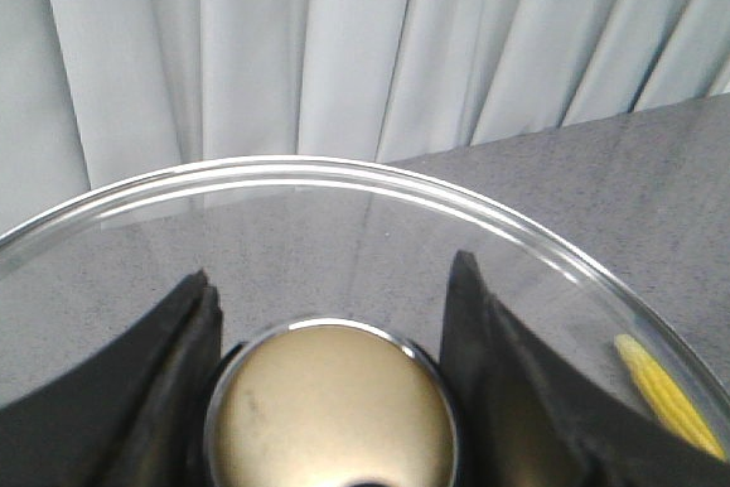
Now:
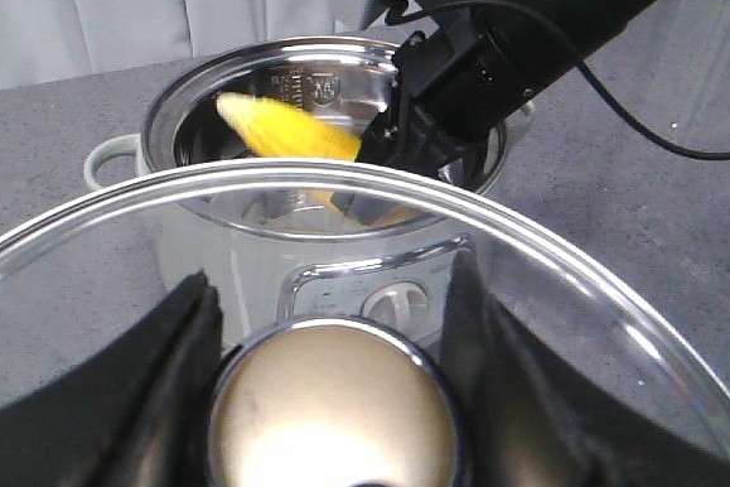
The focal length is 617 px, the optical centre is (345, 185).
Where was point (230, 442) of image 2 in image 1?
moved
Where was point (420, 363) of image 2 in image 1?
moved
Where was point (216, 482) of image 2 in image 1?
moved
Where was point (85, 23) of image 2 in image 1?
out of view
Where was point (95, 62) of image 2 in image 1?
out of view
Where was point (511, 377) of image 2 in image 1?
on the gripper
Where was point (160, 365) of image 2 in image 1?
on the gripper
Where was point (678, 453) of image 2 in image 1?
on the gripper
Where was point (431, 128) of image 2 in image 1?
out of view
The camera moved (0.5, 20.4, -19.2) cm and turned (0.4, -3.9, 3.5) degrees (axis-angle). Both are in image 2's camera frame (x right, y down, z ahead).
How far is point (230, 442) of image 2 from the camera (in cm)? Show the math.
In image 1: it moved, so can't triangulate
Depth by eye ~ 9.2 cm
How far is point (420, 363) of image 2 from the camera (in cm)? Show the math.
In image 1: it moved, so can't triangulate
Depth by eye ~ 10.3 cm
